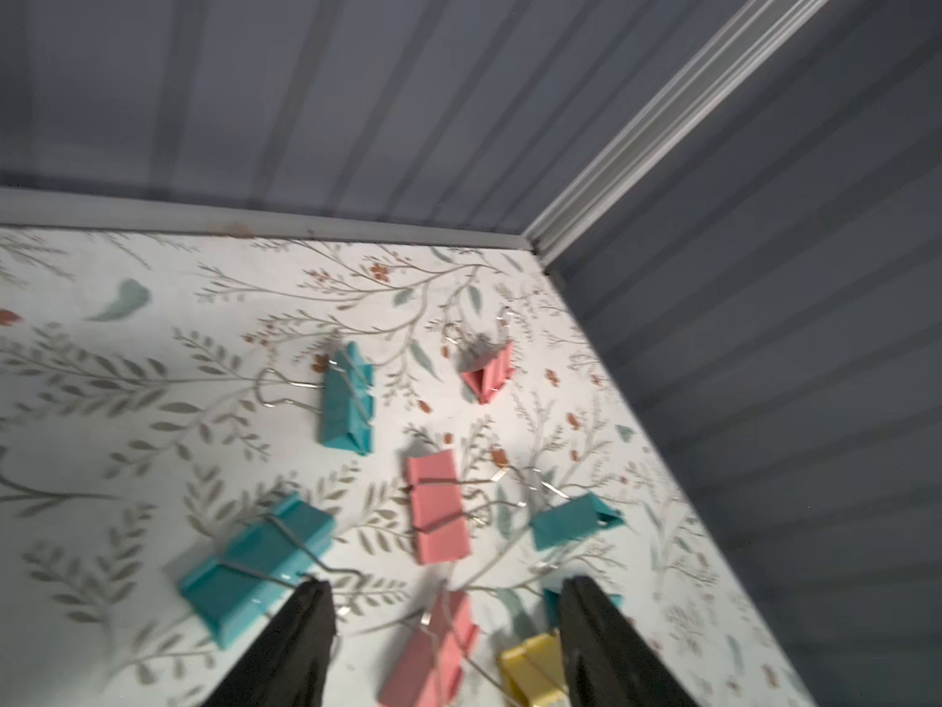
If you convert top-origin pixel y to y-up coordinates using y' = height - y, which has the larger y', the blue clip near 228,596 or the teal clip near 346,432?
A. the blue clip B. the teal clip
B. the teal clip
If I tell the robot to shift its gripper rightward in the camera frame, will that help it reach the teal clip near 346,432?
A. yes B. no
B. no
